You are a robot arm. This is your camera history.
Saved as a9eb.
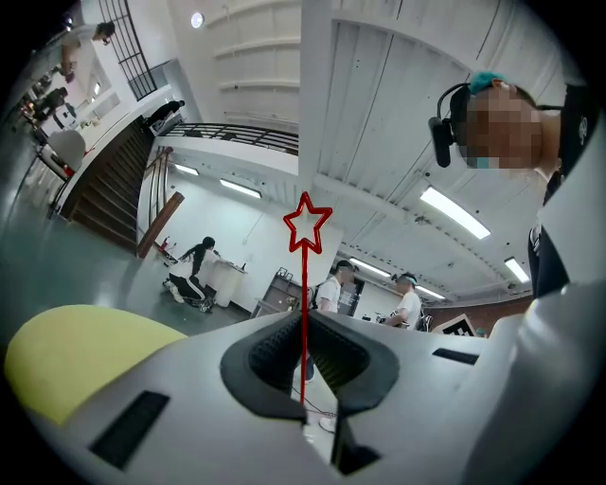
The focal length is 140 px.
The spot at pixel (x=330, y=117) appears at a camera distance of 1.34 m.
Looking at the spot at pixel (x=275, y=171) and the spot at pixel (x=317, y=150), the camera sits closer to the spot at pixel (x=317, y=150).
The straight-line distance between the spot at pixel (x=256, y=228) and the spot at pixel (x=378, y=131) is 2.88 m.
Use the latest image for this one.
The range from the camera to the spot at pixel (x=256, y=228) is 3.18 m.
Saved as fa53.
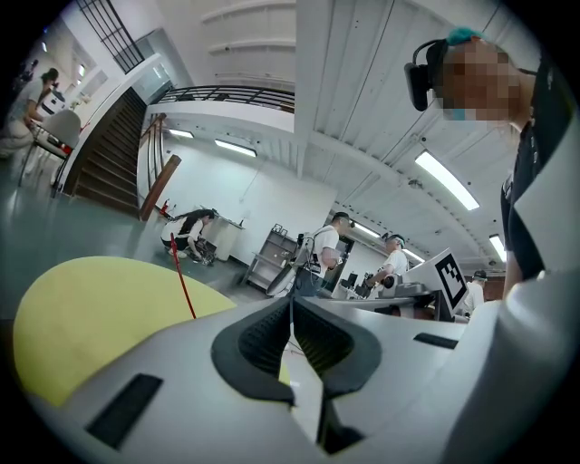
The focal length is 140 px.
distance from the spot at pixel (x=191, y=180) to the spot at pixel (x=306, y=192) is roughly 3.14 m
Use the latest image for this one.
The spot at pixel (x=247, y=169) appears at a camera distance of 3.19 m.
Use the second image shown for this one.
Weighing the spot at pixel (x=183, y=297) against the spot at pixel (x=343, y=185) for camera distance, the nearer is the spot at pixel (x=183, y=297).
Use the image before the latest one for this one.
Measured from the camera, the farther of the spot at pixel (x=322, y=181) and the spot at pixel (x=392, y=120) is the spot at pixel (x=322, y=181).
